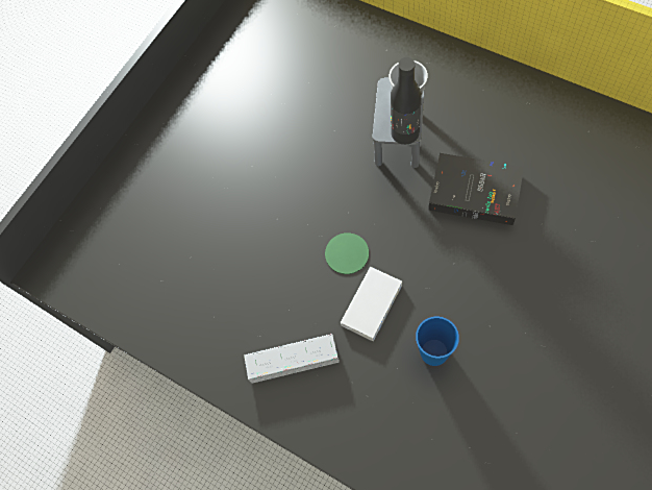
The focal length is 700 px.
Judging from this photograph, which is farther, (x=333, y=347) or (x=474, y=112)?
(x=474, y=112)

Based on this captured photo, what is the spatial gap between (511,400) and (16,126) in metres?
1.976

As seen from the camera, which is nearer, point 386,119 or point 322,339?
point 322,339

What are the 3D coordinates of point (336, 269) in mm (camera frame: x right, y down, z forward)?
(23, 52, 1496)

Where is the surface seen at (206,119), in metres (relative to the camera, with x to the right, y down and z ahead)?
(-0.287, -0.302, 1.682)

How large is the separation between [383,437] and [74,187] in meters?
0.895

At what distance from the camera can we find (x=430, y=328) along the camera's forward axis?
1.365m

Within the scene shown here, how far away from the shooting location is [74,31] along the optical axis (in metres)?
2.625

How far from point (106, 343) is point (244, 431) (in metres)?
0.486

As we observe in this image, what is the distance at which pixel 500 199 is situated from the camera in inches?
58.64

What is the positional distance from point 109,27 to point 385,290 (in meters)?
1.749

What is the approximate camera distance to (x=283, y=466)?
1.943m

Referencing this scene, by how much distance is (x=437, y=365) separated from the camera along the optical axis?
4.585ft

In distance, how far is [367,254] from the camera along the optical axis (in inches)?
59.17

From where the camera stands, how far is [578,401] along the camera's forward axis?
4.422 feet

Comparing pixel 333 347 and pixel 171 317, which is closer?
pixel 333 347

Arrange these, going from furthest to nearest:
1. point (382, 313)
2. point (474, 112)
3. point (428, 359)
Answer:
point (474, 112) → point (382, 313) → point (428, 359)

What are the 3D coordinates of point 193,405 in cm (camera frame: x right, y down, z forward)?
(-38.6, 46.4, 203.4)

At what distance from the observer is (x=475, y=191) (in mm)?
1503

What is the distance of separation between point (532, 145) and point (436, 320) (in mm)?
508

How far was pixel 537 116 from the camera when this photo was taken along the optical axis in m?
1.601

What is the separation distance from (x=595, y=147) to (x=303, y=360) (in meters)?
0.800

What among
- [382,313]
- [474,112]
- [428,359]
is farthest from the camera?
[474,112]
